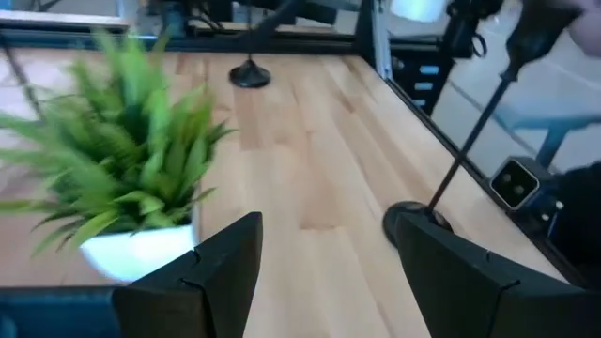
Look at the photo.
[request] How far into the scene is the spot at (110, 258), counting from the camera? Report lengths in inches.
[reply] around 7.7 in
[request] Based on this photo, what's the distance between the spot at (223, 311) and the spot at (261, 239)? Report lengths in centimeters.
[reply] around 3.5 cm
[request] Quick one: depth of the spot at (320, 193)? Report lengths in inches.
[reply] around 13.0 in
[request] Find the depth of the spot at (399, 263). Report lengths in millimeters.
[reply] around 278 mm
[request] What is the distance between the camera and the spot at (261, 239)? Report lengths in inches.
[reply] around 4.0 in
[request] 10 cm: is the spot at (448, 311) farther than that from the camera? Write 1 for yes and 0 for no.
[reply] 0
